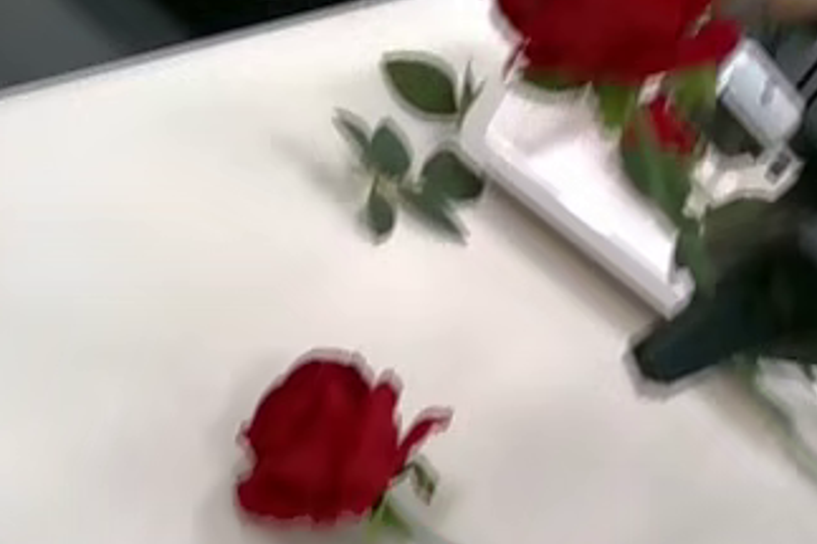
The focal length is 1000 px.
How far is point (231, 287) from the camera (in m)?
0.538
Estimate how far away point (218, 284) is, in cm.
53.5
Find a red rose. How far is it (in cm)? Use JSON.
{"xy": [322, 438], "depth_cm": 41.4}
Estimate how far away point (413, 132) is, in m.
0.755
